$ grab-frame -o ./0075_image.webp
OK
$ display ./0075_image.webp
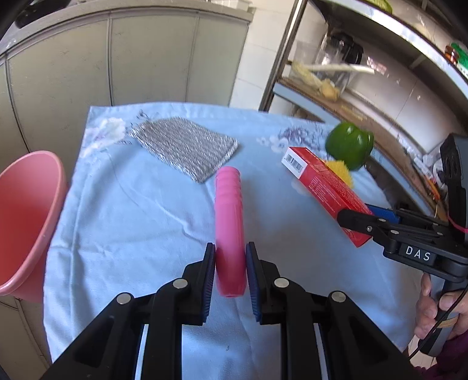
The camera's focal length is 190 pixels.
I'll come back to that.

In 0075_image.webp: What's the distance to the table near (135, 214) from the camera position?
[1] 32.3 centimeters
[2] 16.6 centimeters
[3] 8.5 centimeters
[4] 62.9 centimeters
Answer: [2] 16.6 centimeters
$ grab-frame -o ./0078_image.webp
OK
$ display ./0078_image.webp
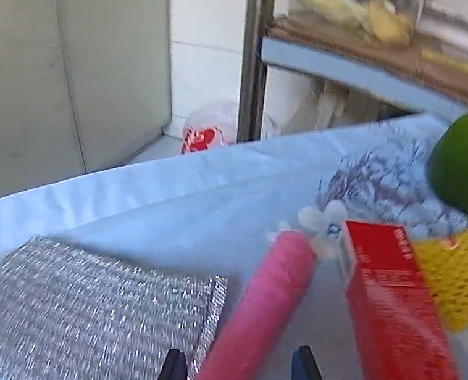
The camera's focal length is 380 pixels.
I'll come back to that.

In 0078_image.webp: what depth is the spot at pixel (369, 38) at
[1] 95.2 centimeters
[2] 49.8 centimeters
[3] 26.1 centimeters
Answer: [2] 49.8 centimeters
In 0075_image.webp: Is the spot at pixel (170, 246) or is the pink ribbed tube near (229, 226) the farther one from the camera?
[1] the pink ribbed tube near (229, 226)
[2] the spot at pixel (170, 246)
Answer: [2] the spot at pixel (170, 246)
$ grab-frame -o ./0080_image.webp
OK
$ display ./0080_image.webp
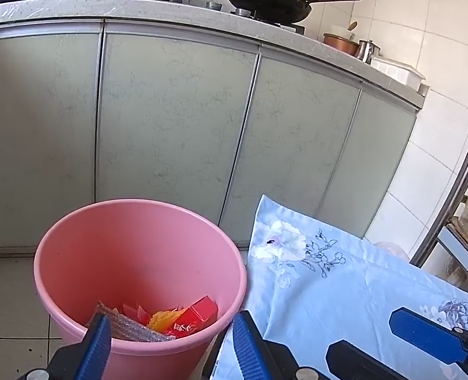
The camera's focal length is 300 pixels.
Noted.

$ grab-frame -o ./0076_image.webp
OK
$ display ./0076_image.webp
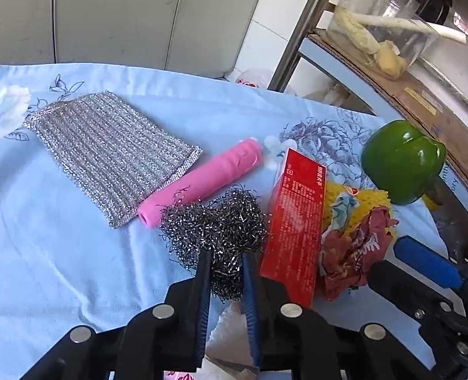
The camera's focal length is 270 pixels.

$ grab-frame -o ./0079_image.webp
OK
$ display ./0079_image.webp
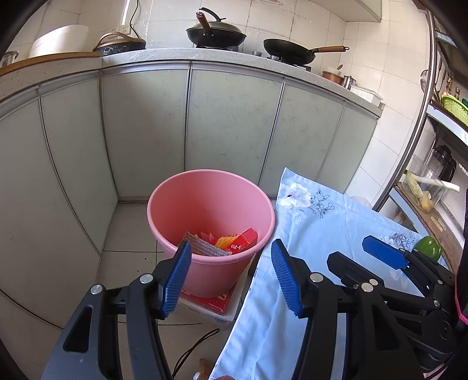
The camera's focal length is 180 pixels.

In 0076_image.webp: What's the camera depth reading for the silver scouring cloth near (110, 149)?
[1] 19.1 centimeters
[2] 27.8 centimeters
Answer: [1] 19.1 centimeters
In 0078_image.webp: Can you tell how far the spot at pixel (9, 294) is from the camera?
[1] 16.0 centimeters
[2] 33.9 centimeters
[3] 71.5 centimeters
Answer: [1] 16.0 centimeters
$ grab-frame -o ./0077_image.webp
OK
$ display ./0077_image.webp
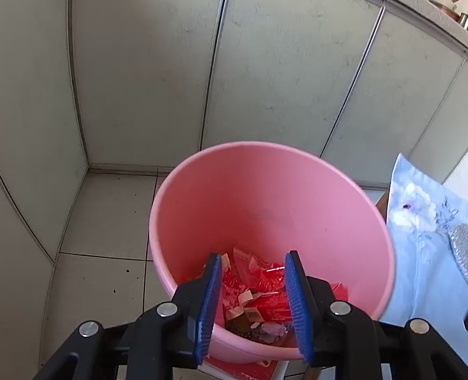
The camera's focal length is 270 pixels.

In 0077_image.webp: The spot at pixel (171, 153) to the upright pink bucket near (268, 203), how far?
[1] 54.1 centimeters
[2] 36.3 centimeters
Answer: [1] 54.1 centimeters
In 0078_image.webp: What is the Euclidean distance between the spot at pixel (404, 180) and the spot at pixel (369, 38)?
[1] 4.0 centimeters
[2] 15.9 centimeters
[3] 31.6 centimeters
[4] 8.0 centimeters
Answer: [3] 31.6 centimeters
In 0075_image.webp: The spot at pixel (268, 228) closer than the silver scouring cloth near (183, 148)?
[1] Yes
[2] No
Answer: [1] Yes
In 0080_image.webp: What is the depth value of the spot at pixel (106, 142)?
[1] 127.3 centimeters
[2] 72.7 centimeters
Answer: [2] 72.7 centimeters
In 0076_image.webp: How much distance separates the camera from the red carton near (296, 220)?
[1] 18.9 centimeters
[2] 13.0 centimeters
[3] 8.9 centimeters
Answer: [1] 18.9 centimeters
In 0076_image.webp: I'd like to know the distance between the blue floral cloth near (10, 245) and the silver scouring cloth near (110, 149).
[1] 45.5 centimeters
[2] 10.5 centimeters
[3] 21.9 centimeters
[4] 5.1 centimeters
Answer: [2] 10.5 centimeters
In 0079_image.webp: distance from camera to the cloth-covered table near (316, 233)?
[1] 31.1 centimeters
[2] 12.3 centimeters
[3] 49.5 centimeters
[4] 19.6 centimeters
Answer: [1] 31.1 centimeters
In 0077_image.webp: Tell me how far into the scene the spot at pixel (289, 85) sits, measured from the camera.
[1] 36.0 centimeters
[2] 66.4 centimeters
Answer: [2] 66.4 centimeters
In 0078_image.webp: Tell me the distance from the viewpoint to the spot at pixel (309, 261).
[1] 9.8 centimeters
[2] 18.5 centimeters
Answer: [2] 18.5 centimeters
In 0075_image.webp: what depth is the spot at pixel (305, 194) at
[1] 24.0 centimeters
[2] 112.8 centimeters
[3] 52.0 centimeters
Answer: [1] 24.0 centimeters
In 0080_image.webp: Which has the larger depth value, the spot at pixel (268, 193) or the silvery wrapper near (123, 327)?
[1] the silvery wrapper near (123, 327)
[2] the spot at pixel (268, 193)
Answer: [2] the spot at pixel (268, 193)
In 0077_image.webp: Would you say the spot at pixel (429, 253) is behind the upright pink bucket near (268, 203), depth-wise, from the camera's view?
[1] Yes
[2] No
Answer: [2] No
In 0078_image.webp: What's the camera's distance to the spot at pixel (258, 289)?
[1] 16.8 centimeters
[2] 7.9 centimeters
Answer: [1] 16.8 centimeters
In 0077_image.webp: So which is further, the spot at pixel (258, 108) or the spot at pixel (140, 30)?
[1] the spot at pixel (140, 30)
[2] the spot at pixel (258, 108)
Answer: [2] the spot at pixel (258, 108)
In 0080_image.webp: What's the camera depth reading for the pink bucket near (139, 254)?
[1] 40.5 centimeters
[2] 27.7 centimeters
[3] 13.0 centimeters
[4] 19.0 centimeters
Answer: [1] 40.5 centimeters
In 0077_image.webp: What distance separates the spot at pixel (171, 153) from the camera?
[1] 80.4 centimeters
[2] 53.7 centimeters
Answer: [1] 80.4 centimeters
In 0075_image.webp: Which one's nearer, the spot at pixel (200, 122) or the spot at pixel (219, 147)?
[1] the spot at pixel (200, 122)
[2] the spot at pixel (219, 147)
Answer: [2] the spot at pixel (219, 147)
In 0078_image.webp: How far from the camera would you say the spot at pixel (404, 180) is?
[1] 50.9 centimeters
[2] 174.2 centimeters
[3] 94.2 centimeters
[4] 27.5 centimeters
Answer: [4] 27.5 centimeters
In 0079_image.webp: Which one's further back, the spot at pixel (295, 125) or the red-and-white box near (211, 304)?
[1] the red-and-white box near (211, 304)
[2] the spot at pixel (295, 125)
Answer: [2] the spot at pixel (295, 125)
